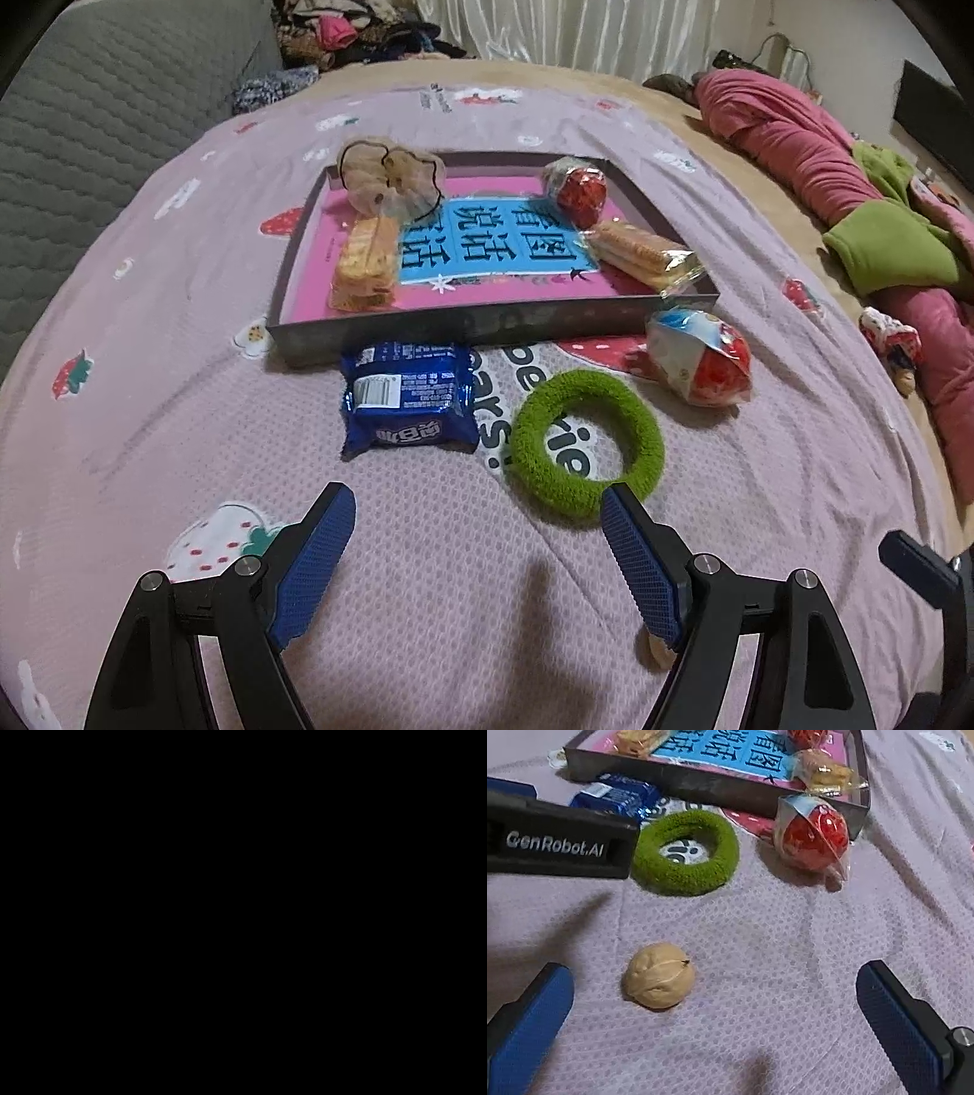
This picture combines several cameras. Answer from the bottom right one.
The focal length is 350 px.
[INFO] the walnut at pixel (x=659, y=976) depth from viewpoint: 16 cm
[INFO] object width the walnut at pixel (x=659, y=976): 3 cm
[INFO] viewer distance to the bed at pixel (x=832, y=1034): 16 cm
